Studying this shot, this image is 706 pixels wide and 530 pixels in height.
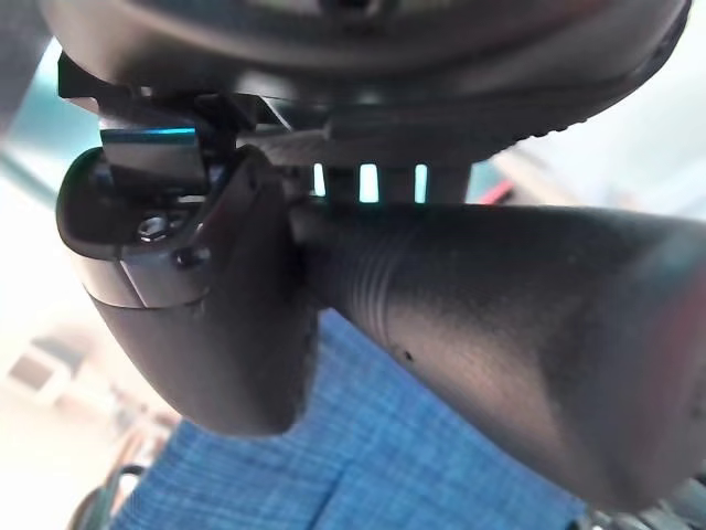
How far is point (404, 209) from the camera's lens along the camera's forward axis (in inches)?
2.85

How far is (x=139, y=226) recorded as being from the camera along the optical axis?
2.25 inches

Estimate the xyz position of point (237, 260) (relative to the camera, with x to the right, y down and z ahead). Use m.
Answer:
(-0.022, -0.003, 0.064)

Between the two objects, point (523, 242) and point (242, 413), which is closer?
point (523, 242)

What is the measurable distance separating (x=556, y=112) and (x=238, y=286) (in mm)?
65

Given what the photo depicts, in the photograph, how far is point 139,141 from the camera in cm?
5.5

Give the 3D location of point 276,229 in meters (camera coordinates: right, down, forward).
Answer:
(-0.016, -0.010, 0.072)

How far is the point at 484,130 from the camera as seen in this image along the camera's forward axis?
0.201 feet

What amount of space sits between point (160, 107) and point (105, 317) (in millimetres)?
40

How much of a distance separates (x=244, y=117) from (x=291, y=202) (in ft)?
0.123

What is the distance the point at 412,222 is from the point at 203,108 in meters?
0.042

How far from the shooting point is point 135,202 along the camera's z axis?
62 millimetres

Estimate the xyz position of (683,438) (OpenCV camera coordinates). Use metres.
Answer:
(0.042, 0.021, 0.041)

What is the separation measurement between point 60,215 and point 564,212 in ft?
0.273

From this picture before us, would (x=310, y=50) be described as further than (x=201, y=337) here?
No

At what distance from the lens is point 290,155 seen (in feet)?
0.258

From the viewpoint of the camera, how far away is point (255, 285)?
0.227 ft

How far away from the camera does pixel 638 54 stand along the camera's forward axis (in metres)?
0.047

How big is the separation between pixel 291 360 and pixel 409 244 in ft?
0.143

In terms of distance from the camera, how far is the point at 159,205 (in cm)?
6.0

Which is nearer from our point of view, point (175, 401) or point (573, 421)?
point (573, 421)
